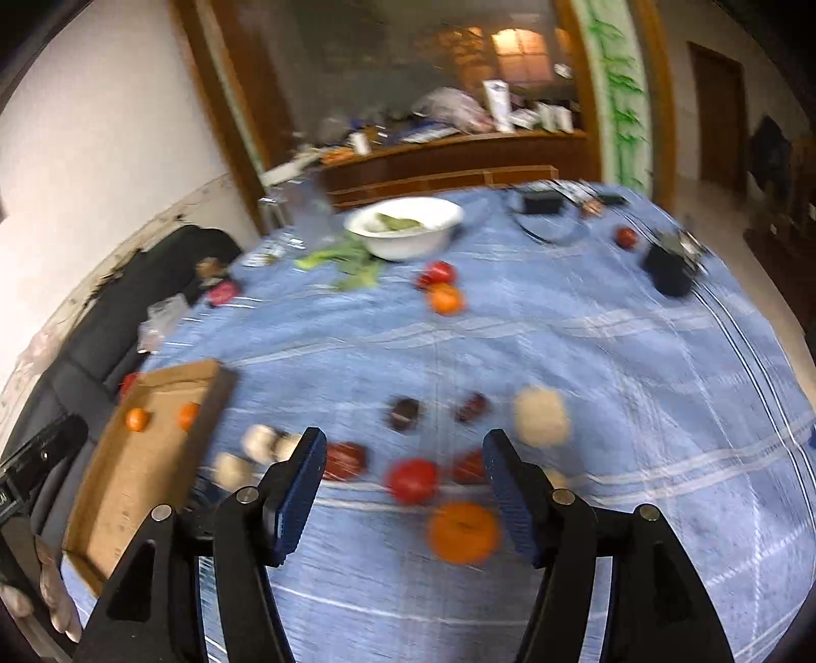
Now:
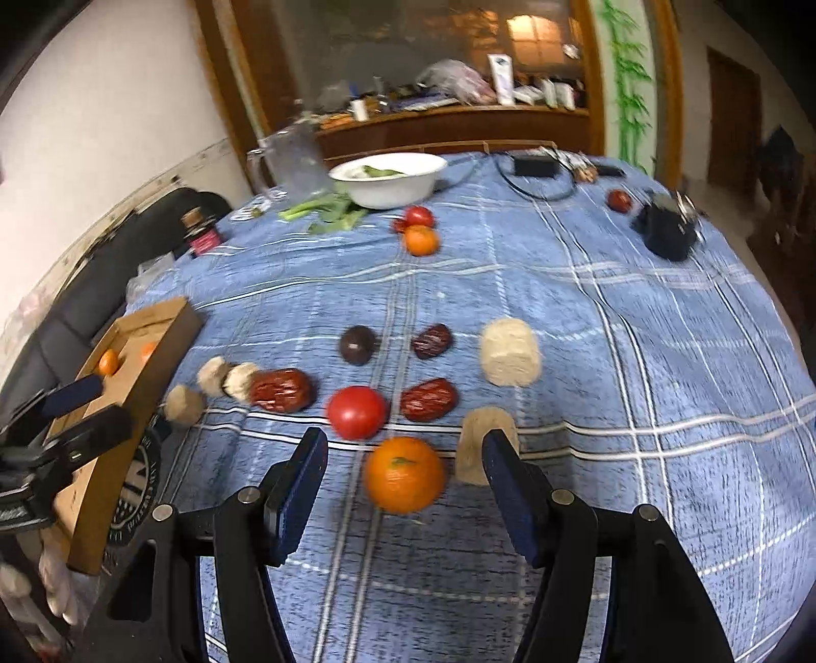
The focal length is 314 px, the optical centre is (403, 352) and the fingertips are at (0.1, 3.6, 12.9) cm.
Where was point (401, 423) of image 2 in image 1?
[453, 487]
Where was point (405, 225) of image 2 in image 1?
[429, 282]
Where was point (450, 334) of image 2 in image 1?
[487, 402]
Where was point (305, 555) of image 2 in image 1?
[375, 602]
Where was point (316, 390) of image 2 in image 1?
[370, 459]
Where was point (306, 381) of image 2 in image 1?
[360, 451]
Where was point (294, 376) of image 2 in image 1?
[348, 447]
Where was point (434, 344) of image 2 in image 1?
[475, 413]
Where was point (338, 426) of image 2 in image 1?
[401, 496]
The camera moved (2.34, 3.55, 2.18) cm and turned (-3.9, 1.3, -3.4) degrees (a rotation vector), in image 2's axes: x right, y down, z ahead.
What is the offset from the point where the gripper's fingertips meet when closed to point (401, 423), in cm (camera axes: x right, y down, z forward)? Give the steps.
Same point in image 1: (453, 487)
Lens distortion: too large to triangulate
Estimated depth ≈ 17.3 cm
Right of the camera = (x − centre x) × depth ÷ focal length = (401 − 403) × 17.3 ÷ 314 = -0.1 cm
Down from the camera = (y − centre y) × depth ÷ focal length = (423 − 352) × 17.3 ÷ 314 = 3.9 cm
From the fingertips = (right, down, depth) − fingertips = (-0.1, 3.9, 17.3) − (0.1, 3.6, 12.9) = (-0.2, 0.3, 4.4) cm
Between the fingers? no
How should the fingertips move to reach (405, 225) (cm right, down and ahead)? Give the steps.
Same point in image 1: (429, 282)
Lens distortion: too large to triangulate
Estimated depth ≈ 31.3 cm
Right of the camera ≈ 0.3 cm
Down from the camera ≈ -13.4 cm
From the fingertips = (right, down, depth) − fingertips = (0.3, -13.4, 31.3) − (0.1, 3.6, 12.9) = (0.2, -17.0, 18.4) cm
Between the fingers? no
